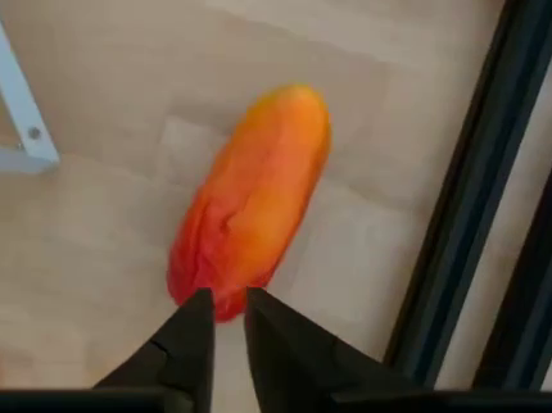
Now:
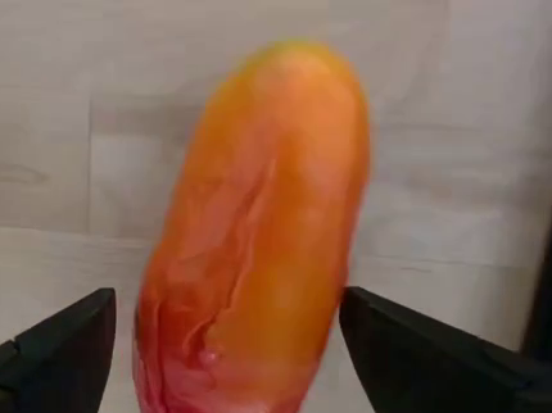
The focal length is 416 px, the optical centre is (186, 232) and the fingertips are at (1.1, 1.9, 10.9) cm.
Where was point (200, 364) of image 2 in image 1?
[226, 238]
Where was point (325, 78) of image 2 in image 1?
[313, 107]
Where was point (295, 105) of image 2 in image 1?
[295, 119]
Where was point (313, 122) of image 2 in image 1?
[302, 130]
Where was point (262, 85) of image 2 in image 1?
[280, 105]
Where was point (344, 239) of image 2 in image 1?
[307, 194]
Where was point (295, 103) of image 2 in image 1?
[295, 117]
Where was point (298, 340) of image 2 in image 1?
[278, 235]
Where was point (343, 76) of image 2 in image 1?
[321, 105]
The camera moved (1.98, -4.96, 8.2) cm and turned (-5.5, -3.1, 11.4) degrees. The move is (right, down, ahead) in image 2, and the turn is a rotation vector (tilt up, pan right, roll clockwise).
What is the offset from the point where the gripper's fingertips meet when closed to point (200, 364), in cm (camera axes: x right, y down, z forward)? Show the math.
In image 1: (226, 238)
Lens distortion: small
Without the rotation = (226, 238) rotated by (5.5, 3.1, -11.4) degrees = (245, 188)
Shift in y = 188 - 364 = -176 px
Pixels from centre = 188 - 232 = -44 px
Depth = (focal length · move down - pixels from centre · move ahead) / shift = (416 · (-4.96) - (-44) · 8.2) / (-176) = (-2063.36 - (-360.8)) / (-176) = -1702.56 / (-176) = 9.7 cm
Right of the camera = (x - centre x) · depth / focal length = (200 - 186) · 9.7 / 416 = 0.3 cm
Down from the camera = (y - centre y) · depth / focal length = (364 - 232) · 9.7 / 416 = 3.1 cm
From the fingertips = (right, down, depth) - fingertips = (0.3, 3.1, 9.7) - (1.1, 1.9, 10.9) = (-0.8, 1.2, -1.2) cm
Would the fingertips close on that exact spot? yes
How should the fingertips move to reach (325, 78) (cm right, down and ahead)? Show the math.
In image 1: (313, 107)
Lens distortion: small
Without the rotation = (313, 107) rotated by (5.5, 3.1, -11.4) degrees = (310, 33)
Shift in y = 33 - 78 = -45 px
Pixels from centre = 33 - 232 = -199 px
Depth = (focal length · move down - pixels from centre · move ahead) / shift = (416 · (-4.96) - (-199) · 8.2) / (-45) = (-2063.36 - (-1631.8)) / (-45) = -431.56 / (-45) = 9.6 cm
Right of the camera = (x - centre x) · depth / focal length = (325 - 186) · 9.6 / 416 = 3.2 cm
Down from the camera = (y - centre y) · depth / focal length = (78 - 232) · 9.6 / 416 = -3.6 cm
From the fingertips = (right, down, depth) - fingertips = (3.2, -3.6, 9.6) - (1.1, 1.9, 10.9) = (2.1, -5.5, -1.3) cm
Would the fingertips close on that exact spot? no
